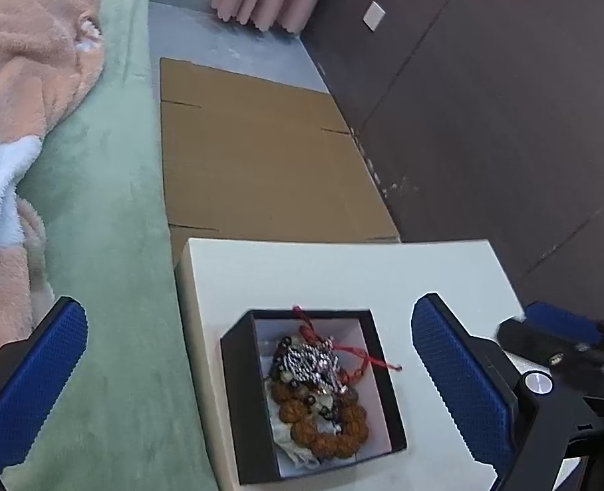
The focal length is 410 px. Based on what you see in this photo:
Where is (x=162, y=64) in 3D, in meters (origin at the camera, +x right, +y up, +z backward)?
(-0.455, 0.594, -1.203)

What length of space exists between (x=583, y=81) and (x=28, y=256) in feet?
3.346

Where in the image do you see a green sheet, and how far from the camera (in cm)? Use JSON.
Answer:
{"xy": [113, 224], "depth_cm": 32.3}

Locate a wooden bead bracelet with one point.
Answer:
(324,428)

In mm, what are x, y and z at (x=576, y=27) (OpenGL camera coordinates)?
(667, 462, -695)

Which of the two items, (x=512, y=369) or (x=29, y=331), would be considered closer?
(x=512, y=369)

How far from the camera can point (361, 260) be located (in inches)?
17.29

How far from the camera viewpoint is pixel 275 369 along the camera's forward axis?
290 millimetres

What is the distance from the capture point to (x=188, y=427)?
267 millimetres

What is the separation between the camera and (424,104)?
3.752 ft

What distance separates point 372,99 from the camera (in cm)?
134.6

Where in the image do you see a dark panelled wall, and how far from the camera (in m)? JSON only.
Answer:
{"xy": [545, 58], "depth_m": 0.783}

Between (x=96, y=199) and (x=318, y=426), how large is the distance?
0.262 m

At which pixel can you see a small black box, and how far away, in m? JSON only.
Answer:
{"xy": [237, 416], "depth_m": 0.264}

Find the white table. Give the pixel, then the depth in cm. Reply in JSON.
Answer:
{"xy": [347, 278], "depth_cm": 41.4}

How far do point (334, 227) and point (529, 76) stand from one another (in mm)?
661

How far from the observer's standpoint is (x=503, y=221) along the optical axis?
923 mm

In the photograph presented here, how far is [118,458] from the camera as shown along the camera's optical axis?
0.226 metres

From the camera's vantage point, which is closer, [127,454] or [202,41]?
[127,454]

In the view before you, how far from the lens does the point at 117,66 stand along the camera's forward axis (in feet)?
1.433

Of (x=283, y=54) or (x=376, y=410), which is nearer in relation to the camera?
(x=376, y=410)

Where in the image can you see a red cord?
(352, 346)

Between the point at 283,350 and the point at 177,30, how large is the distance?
1.469 m
